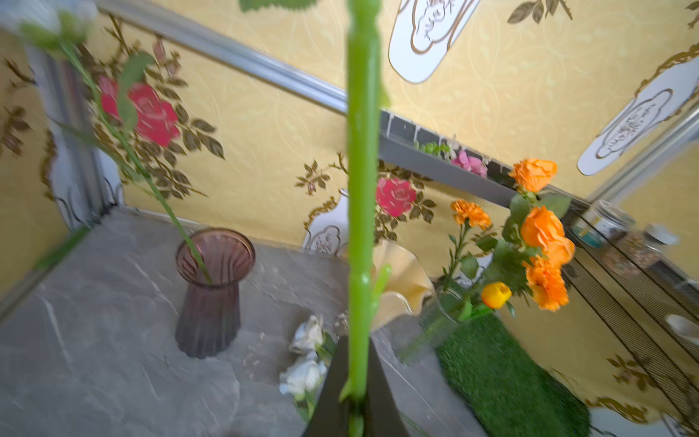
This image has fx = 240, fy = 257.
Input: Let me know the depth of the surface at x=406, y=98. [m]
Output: Roughly 0.495 m.
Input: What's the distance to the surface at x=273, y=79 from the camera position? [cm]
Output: Estimated at 42.2 cm.
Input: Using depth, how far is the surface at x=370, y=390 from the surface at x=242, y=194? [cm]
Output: Somewhere around 59.6 cm.
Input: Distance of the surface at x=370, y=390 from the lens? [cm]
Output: It's 6.7 cm away.
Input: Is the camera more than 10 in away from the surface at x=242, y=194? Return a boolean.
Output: True
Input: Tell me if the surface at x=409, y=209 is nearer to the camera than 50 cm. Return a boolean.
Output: False
